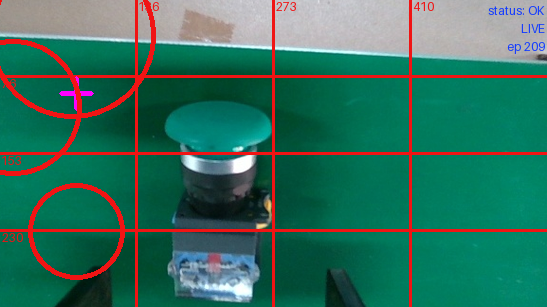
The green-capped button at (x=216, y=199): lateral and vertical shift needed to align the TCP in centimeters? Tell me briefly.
Roughly 0.0 centimeters left and 4.3 centimeters up.
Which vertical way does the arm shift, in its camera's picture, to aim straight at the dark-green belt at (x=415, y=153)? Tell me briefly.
Shift up, then it points at the dark-green belt at (x=415, y=153).
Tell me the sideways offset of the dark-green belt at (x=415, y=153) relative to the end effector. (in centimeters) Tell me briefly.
Close to 8.2 centimeters right.
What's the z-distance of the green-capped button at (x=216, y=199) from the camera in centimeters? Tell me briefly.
Roughly 13.5 centimeters from the viewpoint.
